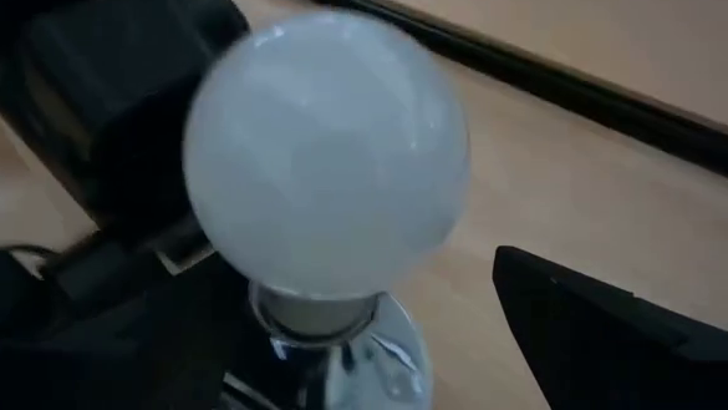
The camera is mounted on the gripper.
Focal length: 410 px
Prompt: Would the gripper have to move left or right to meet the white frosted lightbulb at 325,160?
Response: left

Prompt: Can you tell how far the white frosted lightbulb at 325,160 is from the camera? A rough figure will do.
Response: ~0.07 metres

